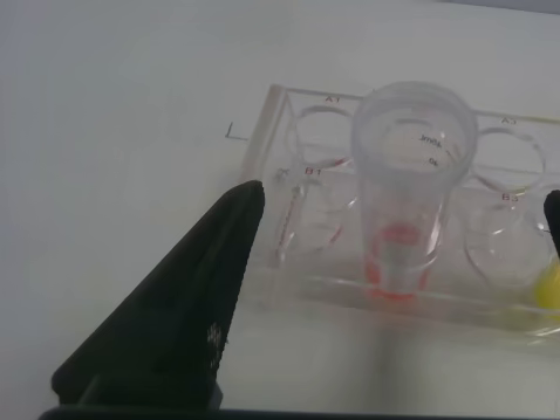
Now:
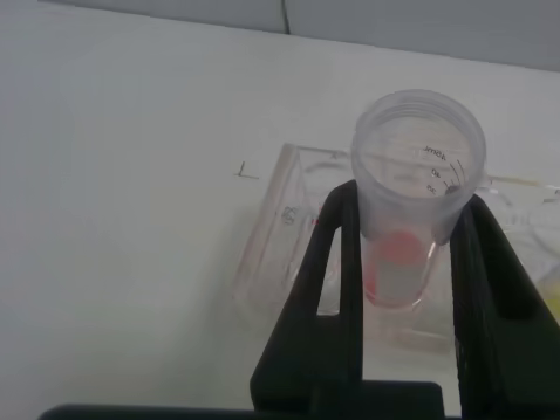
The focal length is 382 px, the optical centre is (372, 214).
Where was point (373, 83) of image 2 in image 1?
[372, 18]
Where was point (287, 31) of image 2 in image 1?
out of view
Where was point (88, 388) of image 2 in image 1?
hidden
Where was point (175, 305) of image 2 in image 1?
hidden
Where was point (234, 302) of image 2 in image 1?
hidden
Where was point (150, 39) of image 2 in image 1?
out of view
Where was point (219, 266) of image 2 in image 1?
hidden
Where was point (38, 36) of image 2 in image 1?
out of view
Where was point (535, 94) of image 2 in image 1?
out of view
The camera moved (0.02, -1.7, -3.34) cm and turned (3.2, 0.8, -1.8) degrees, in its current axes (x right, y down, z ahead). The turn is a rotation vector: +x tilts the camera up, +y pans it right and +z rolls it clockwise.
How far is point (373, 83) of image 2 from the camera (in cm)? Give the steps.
In image 1: (372, 18)
Lens distortion: small
Without the rotation = (372, 18) rotated by (-3.2, -0.8, 1.8) degrees = (372, 44)
Shift in y = 44 − 83 = -39 px
Pixels from centre = 44 − 214 = -170 px
Depth = (focal length × move down − pixels from centre × move ahead) / shift = (382 × (-1.7) − (-170) × (-3.34)) / (-39) = (-649.4 − 567.8) / (-39) = -1217.2 / (-39) = 31.2 cm
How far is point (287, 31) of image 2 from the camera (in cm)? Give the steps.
In image 1: out of view, so can't triangulate
Estimated depth ≈ 32.9 cm
